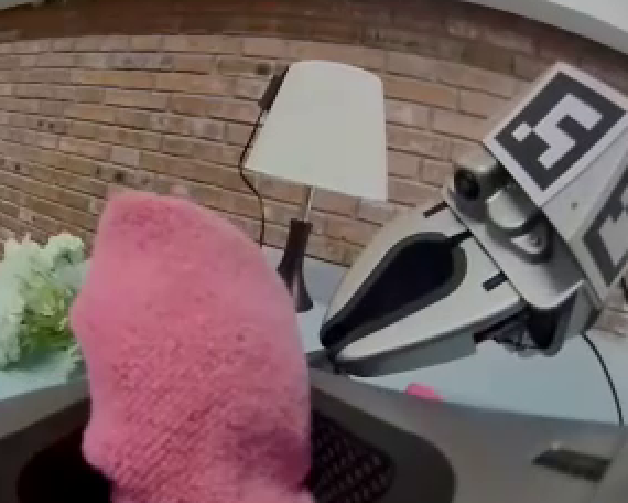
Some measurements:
1. Is the point at column 18, row 217 farther from the camera than the point at column 419, row 69? Reply YES or NO.
YES
2. What's the spatial distance between the point at column 137, row 442 and the point at column 377, row 115? Use a full sentence.
As the crow flies, the point at column 137, row 442 to the point at column 377, row 115 is 0.464 m.
3. Depth ordering question: the point at column 56, row 25 in front of the point at column 377, row 115 relative to the camera? Reply YES or NO.
NO
4. Can you tell me whether the point at column 47, row 122 or the point at column 137, row 442 is closer to the camera? Use a full sentence.
Measured from the camera, the closer of the point at column 47, row 122 and the point at column 137, row 442 is the point at column 137, row 442.
5. Guess how far the point at column 413, row 184 is from the lens. Use a full sentence.
The depth of the point at column 413, row 184 is 0.788 m.
6. What's the length of the vector from the point at column 18, row 217 to the point at column 56, row 25? Reply in plain English.
Straight-line distance, the point at column 18, row 217 to the point at column 56, row 25: 0.729 m.
7. How much distance lies between the point at column 419, row 69 and the point at column 47, row 122, point to point? Use a full sentence.
Measured point to point, the point at column 419, row 69 and the point at column 47, row 122 are 1.122 m apart.
